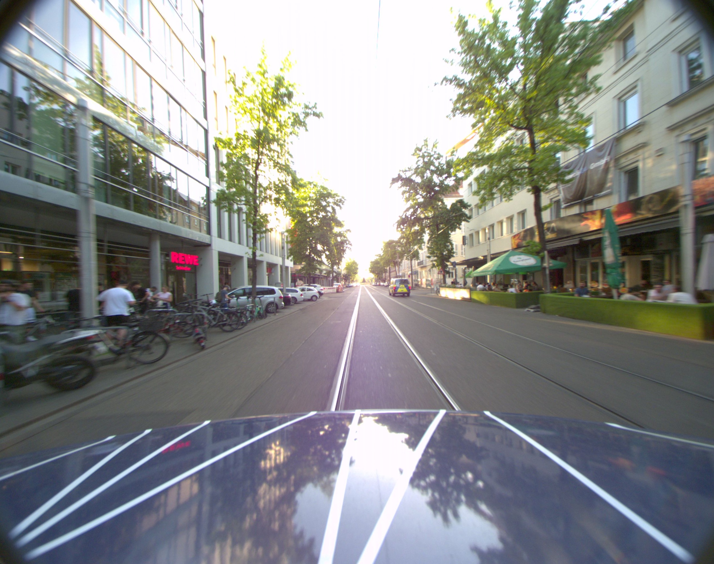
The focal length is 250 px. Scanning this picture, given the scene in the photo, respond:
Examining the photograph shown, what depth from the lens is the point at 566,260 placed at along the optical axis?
54.8 feet

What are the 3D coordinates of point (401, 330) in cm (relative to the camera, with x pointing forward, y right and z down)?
(886, 153, 160)

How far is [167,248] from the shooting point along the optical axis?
14.9 meters

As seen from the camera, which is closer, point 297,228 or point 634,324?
point 634,324

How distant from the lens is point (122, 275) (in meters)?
13.4

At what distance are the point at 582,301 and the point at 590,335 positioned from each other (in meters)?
2.78

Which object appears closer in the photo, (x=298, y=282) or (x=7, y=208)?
(x=7, y=208)

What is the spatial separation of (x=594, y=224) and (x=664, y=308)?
7.02m

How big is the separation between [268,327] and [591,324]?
12.3 metres

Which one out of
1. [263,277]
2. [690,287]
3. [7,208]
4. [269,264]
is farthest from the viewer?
[269,264]

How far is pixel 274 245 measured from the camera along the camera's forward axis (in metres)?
26.0

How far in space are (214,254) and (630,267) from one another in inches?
908

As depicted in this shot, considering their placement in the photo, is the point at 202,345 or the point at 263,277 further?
the point at 263,277

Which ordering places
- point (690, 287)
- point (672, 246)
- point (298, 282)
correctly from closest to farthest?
point (690, 287) < point (672, 246) < point (298, 282)

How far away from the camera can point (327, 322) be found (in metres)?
11.0

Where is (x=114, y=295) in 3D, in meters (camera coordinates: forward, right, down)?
(6.47, -6.29, 0.29)

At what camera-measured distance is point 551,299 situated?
35.2ft

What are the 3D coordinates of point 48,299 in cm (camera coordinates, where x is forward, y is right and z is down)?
(1020, -1259, 61)

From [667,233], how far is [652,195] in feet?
6.71

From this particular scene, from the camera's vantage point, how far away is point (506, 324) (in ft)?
30.3

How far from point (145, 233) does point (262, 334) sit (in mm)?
7141

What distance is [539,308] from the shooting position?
11.8m

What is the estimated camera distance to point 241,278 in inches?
761
